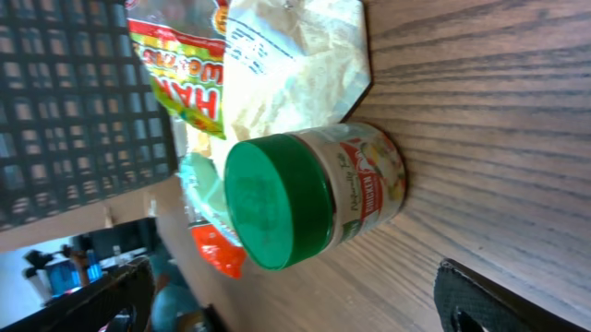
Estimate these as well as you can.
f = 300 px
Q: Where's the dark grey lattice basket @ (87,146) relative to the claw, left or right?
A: left
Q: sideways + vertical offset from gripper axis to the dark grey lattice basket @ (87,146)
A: left: 257 millimetres; down: 61 millimetres
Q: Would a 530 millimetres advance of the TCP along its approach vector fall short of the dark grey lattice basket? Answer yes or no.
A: no
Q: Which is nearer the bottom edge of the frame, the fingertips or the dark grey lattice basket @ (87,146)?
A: the fingertips
